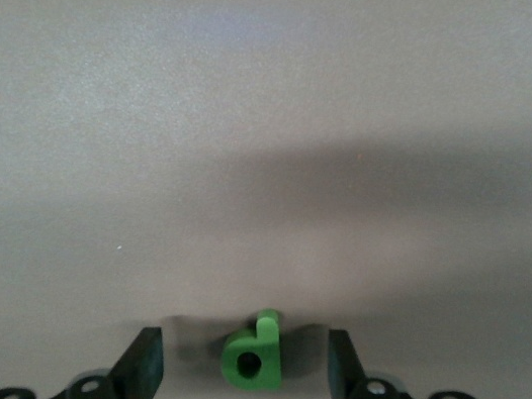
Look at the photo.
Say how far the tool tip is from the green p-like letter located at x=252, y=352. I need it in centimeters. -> approximately 0.9 centimeters
